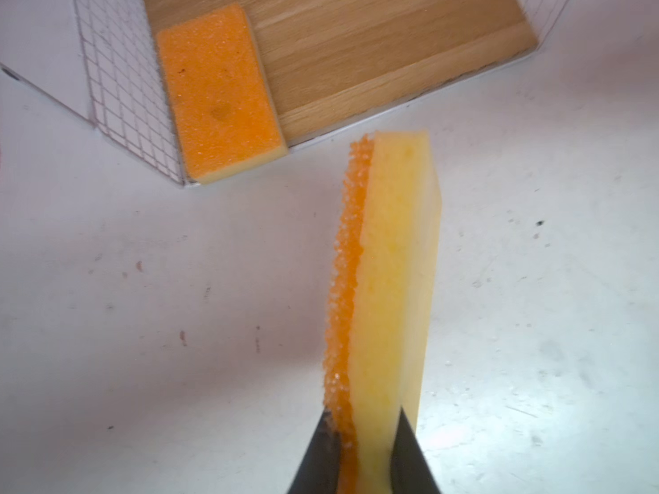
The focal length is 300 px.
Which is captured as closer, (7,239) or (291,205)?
(291,205)

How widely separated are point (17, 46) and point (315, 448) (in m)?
0.42

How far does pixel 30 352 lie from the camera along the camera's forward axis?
252 millimetres

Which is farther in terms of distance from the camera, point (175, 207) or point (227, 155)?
point (175, 207)

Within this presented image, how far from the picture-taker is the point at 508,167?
214 mm

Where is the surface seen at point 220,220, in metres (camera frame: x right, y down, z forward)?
(-0.084, -0.020, 0.246)

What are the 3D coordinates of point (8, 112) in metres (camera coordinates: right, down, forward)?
(-0.279, -0.110, 0.295)

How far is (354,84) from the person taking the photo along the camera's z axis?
232 mm

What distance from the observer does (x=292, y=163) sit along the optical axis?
24.5cm

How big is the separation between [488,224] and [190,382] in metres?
0.24

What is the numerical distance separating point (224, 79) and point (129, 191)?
0.12m

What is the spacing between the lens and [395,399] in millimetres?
73

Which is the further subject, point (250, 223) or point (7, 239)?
point (7, 239)

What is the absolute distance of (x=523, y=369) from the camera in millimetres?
191

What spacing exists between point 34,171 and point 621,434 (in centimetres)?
48.1

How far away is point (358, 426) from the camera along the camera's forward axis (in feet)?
0.24

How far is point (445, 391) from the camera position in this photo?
0.20m
